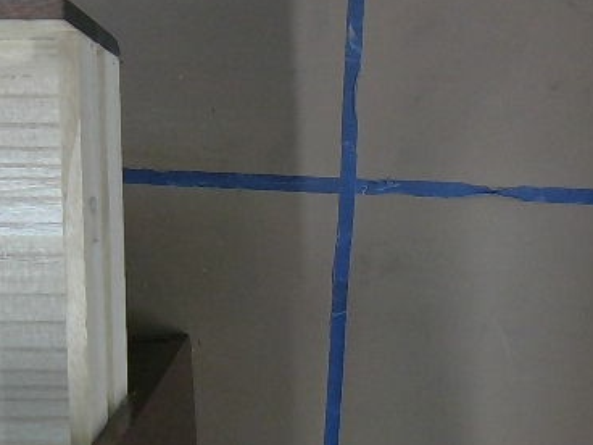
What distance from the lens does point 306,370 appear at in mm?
496

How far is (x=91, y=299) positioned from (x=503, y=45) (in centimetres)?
29.3

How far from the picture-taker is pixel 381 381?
0.496m

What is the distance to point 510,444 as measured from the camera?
0.499 m

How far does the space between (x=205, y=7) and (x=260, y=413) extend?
0.265 metres

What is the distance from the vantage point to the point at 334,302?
1.605ft

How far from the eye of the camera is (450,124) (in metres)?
0.471

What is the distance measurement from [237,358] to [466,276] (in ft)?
0.530

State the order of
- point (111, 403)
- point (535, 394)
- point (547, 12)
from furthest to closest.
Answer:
point (535, 394), point (547, 12), point (111, 403)

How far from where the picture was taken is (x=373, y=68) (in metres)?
0.468

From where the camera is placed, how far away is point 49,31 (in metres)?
0.309

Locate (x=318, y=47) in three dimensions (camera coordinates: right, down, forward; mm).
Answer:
(14, -107, 467)

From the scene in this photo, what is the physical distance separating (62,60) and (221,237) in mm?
190

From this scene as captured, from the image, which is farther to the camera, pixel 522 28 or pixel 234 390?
pixel 234 390

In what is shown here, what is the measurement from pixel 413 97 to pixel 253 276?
153mm

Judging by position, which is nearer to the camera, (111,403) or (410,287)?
(111,403)

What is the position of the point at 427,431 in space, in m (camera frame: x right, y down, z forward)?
(0.090, 0.143, 0.500)

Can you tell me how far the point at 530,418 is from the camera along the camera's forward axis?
19.52 inches

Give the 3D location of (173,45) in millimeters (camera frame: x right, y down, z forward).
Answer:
(-76, -108, 470)

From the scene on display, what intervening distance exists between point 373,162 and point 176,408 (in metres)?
0.195

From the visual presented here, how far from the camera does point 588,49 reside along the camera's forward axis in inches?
18.16

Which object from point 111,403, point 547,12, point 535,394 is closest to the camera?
point 111,403

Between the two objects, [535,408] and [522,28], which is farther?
[535,408]
